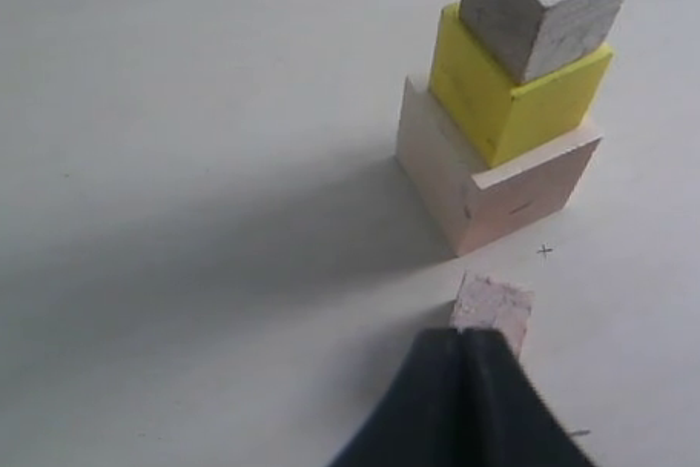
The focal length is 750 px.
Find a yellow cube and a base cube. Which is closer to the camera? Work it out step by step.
Yellow cube: pixel (504, 117), depth ≈ 34.9 cm
Base cube: pixel (481, 203), depth ≈ 39.1 cm
Comparison: 34.9 < 39.1
Closer: yellow cube
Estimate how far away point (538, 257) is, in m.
0.452
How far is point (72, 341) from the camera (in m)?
0.389
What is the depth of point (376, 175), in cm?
46.5
